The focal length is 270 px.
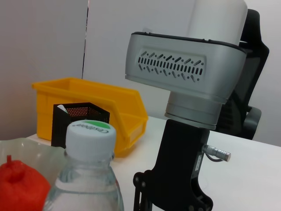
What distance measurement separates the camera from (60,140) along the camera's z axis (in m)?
0.437

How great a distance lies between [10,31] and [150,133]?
398 mm

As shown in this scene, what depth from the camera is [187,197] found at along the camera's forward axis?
24.5cm

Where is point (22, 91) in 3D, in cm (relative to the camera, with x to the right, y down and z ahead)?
(-26.5, -3.4, 62.0)

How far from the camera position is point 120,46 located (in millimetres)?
849

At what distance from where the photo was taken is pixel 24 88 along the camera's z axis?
0.627 m

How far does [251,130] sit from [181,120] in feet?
3.675

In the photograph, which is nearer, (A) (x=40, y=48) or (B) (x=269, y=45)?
(A) (x=40, y=48)

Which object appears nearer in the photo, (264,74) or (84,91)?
(84,91)

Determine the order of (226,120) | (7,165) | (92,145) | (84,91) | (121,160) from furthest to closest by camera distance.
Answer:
1. (226,120)
2. (84,91)
3. (121,160)
4. (7,165)
5. (92,145)

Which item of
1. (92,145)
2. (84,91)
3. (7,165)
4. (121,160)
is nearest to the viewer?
(92,145)

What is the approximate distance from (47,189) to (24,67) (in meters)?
0.366

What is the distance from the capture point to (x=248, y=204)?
0.439 m

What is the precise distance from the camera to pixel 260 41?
155.4 centimetres

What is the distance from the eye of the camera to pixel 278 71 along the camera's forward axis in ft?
6.118

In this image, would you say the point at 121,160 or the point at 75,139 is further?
the point at 121,160

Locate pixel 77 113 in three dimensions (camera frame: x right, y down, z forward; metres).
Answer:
(-0.110, 0.013, 0.486)

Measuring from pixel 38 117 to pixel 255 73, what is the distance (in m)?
1.387

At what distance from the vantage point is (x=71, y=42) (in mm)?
790

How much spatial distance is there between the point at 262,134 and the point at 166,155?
2075 mm

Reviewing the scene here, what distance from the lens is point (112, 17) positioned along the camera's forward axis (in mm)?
832

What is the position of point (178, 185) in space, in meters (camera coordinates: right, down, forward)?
(0.038, 0.074, 0.250)

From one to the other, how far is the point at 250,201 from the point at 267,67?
164.1 cm
